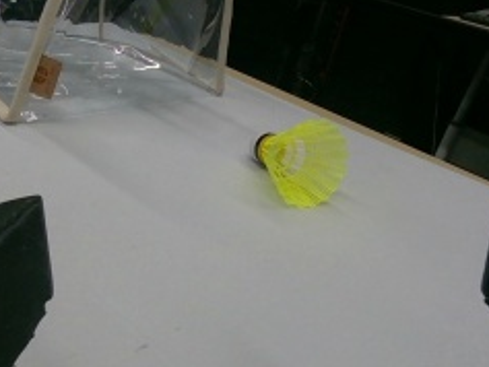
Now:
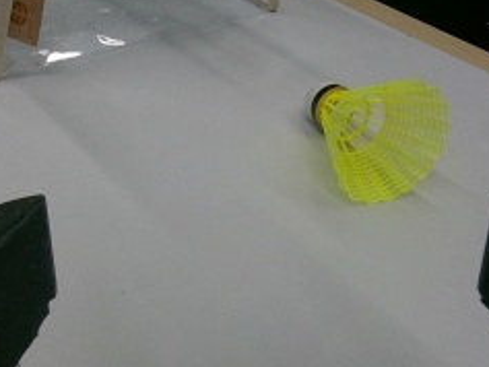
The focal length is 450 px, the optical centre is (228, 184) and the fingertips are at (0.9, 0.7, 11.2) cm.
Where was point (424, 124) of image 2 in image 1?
[331, 155]
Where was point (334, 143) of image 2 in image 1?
[272, 172]
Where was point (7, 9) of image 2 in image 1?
[32, 70]
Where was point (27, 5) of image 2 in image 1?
[48, 69]
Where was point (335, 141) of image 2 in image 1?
[273, 170]
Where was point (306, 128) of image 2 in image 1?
[251, 165]
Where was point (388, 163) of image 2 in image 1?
[310, 183]
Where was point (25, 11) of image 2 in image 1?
[46, 74]
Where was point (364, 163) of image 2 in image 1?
[293, 183]
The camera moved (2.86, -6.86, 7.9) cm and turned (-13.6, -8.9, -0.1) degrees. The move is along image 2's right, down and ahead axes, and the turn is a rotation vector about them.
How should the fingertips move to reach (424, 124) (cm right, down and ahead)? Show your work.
Same point in image 1: (331, 155)
Lens distortion: small
Without the rotation = (331, 155) rotated by (13.6, 8.9, 0.1) degrees = (415, 40)
Parallax in y = 40 − 124 = -84 px
Pixels from centre = 40 − 184 = -144 px
Depth = (focal length × move down − pixels from centre × move ahead) ÷ parallax = (450 × (-6.86) − (-144) × 7.9) ÷ (-84) = (-3087 − (-1137.6)) ÷ (-84) = -1949.4 ÷ (-84) = 23.2 cm
Right of the camera = (x − centre x) × depth ÷ focal length = (424 − 228) × 23.2 ÷ 450 = 10.1 cm
Down from the camera = (y − centre y) × depth ÷ focal length = (124 − 184) × 23.2 ÷ 450 = -3.1 cm
From the fingertips = (right, down, depth) − fingertips = (10.1, -3.1, 23.2) − (0.9, 0.7, 11.2) = (9.2, -3.8, 12.0) cm
Between the fingers? no
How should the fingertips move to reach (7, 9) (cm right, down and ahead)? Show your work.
Same point in image 1: (32, 70)
Lens distortion: small
Without the rotation = (32, 70) rotated by (13.6, 8.9, 0.1) degrees = (97, -43)
Parallax in x = 97 − 7 = 90 px
Pixels from centre = 97 − 228 = -131 px
Depth = (focal length × move right − pixels from centre × move ahead) ÷ parallax = (450 × 2.86 − (-131) × 7.9) ÷ 90 = (1287 − (-1034.9)) ÷ 90 = 2321.9 ÷ 90 = 25.8 cm
Right of the camera ≈ -12.8 cm
Down from the camera ≈ -10.2 cm
From the fingertips = (right, down, depth) − fingertips = (-12.8, -10.2, 25.8) − (0.9, 0.7, 11.2) = (-13.7, -10.9, 14.6) cm
Between the fingers? no
